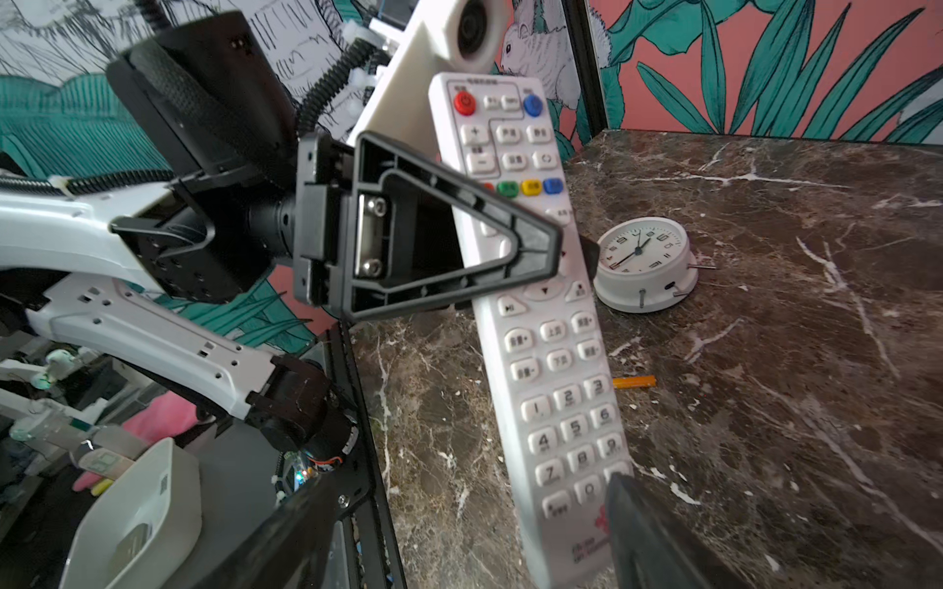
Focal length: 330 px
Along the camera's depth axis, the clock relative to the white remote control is farther.
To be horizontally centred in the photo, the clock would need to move left.
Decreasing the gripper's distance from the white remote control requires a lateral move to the right.
